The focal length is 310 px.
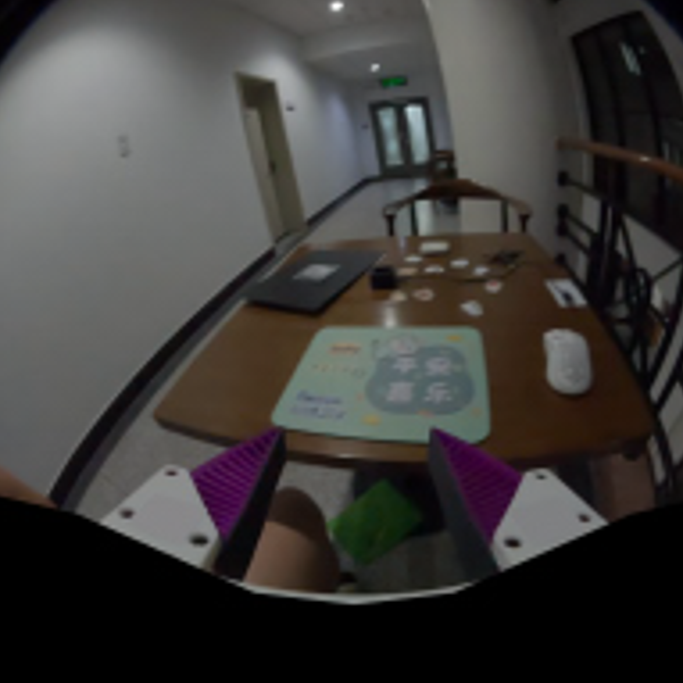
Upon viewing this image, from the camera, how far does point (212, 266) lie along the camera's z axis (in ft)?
7.902

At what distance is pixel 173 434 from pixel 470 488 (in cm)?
171.1

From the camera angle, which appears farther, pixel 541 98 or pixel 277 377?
pixel 541 98

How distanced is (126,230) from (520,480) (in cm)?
212.4

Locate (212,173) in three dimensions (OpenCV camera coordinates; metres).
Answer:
(-1.102, -1.385, 2.190)

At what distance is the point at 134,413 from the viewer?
1.619 metres

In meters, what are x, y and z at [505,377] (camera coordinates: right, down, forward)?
(0.211, 0.049, 0.363)

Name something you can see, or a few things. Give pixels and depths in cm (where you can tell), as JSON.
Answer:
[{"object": "wooden table", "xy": [241, 395], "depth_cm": 43.4}, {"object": "railing", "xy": [652, 227]}, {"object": "white mouse", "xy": [563, 359], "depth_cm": 31.8}, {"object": "chair", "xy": [448, 194], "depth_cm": 136.3}, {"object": "pale green mat", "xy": [391, 377], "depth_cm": 41.0}]

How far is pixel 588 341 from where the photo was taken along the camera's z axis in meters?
0.370

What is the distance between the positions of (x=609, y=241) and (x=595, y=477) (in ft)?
3.030

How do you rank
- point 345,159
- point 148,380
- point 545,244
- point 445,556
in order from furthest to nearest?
1. point 345,159
2. point 148,380
3. point 545,244
4. point 445,556

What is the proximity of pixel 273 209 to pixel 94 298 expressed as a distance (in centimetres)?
273.0

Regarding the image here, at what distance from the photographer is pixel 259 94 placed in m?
2.826

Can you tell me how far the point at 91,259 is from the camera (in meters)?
1.285

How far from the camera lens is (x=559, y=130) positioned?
102.6cm

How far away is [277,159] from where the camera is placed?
11.105 feet

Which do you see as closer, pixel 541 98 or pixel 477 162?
pixel 541 98

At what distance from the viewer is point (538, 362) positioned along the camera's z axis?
367 mm
